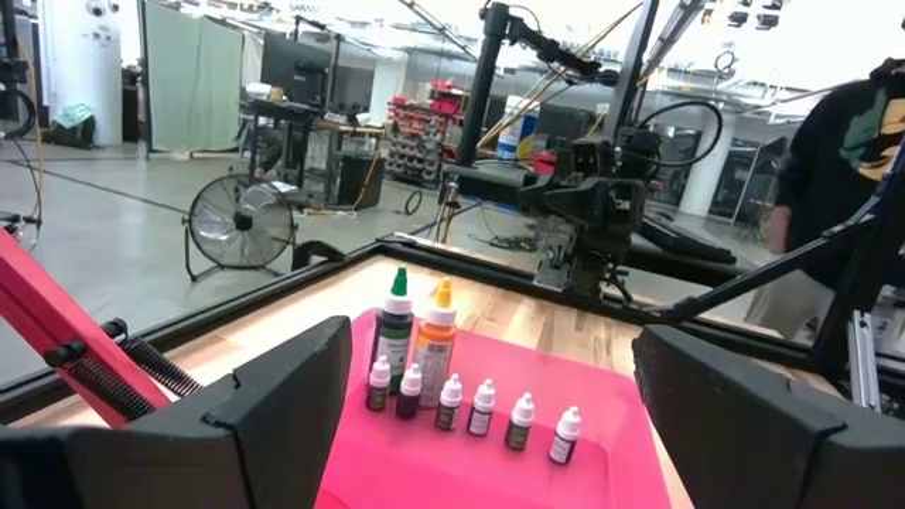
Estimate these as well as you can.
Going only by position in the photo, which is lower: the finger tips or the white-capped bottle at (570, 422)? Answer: In the photo, the white-capped bottle at (570, 422) appears lower than the finger tips.
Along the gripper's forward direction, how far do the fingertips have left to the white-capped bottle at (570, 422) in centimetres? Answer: That'd be 23.3 cm.
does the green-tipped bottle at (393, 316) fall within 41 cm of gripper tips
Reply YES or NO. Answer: YES
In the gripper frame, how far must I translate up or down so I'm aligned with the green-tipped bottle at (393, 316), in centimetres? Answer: The gripper's vertical error to the green-tipped bottle at (393, 316), expressed in its own frame, is 13.7 cm down.
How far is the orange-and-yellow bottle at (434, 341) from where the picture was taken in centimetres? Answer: Depth: 41.7 cm.
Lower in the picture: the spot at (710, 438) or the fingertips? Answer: In the picture, the spot at (710, 438) appears lower than the fingertips.
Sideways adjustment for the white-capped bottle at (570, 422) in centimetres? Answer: Roughly 9.0 cm right for the white-capped bottle at (570, 422).
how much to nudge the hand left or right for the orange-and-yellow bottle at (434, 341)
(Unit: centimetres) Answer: It comes to 3.1 cm left.
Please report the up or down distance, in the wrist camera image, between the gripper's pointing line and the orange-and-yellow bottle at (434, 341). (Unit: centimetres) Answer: Moving 15.7 cm down aligns it.
